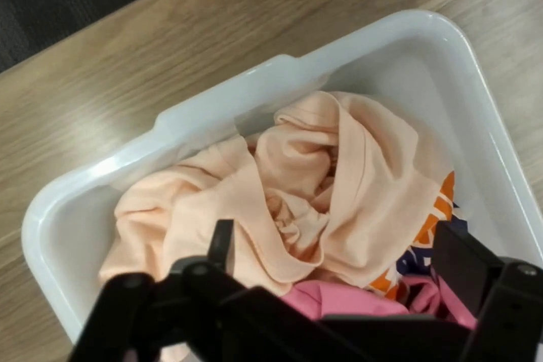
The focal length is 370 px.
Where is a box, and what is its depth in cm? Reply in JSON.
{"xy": [404, 59], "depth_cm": 22.5}
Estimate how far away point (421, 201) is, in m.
0.24
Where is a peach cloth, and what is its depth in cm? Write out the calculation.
Location: (330, 218)
Endpoints: (141, 180), (433, 203)
Apparent size = √((433 − 141)² + (203 − 180)²) = 293 px
Actual size ≈ 18.4 cm
Distance = focal length × actual size ÷ apparent size = 370 × 18.4 ÷ 293 = 23.2 cm
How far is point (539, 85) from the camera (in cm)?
30.3
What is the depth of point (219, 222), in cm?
14.8
